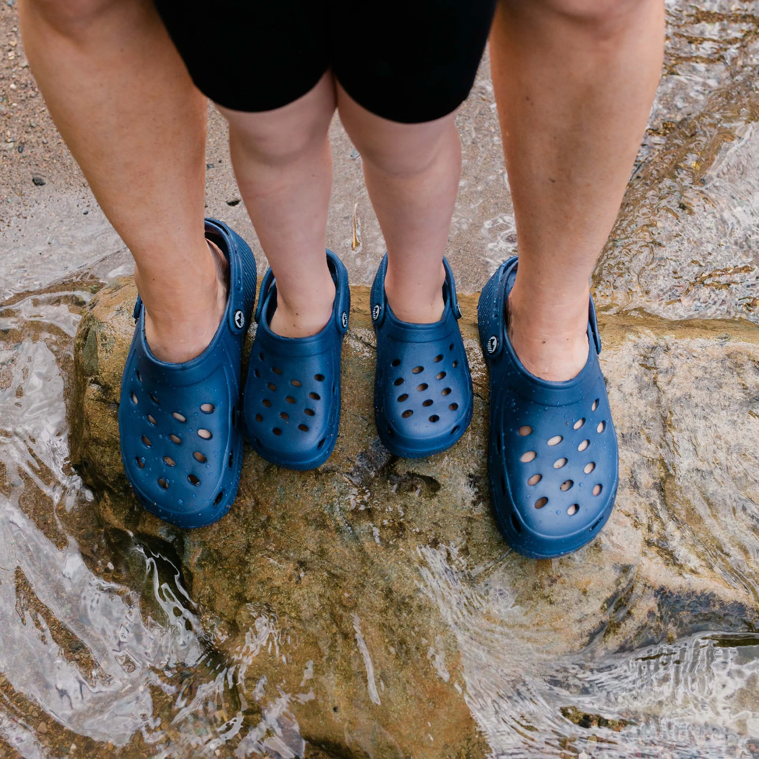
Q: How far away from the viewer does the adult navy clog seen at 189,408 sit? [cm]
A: 79.2 cm.
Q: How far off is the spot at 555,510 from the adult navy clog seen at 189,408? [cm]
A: 31.1 cm.
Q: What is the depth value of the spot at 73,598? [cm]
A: 87.4 cm.
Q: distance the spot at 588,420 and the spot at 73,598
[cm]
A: 49.1 cm.
